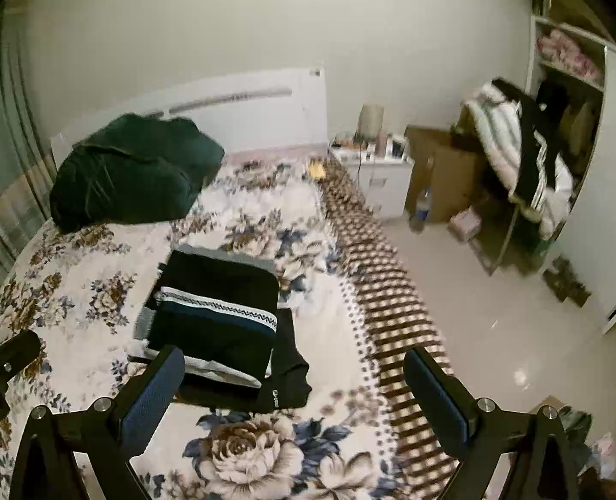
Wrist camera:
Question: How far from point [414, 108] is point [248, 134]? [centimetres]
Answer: Approximately 115.7 cm

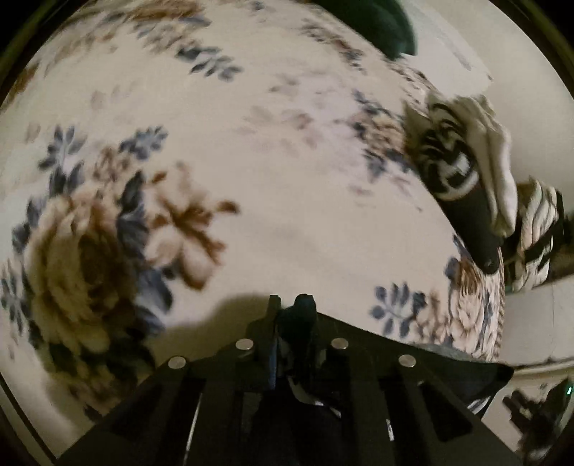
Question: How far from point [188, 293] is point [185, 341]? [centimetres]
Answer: Approximately 3.2 cm

